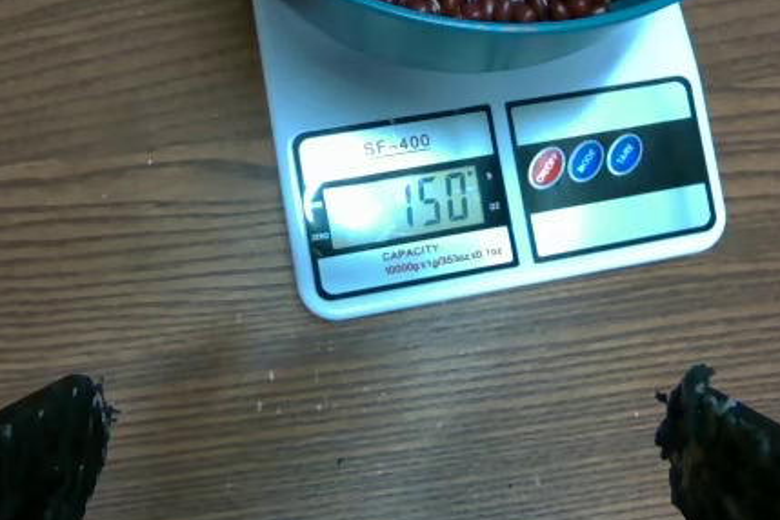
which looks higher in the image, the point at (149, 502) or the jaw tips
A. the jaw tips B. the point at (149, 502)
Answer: A. the jaw tips
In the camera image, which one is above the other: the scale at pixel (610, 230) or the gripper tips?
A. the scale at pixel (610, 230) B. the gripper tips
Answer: A. the scale at pixel (610, 230)
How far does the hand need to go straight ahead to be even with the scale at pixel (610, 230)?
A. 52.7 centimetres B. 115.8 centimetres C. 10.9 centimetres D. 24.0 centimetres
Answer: C. 10.9 centimetres
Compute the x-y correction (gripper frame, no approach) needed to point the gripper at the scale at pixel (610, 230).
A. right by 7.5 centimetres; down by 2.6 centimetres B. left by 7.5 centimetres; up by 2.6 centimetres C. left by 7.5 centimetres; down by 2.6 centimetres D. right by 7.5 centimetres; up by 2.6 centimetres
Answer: A. right by 7.5 centimetres; down by 2.6 centimetres
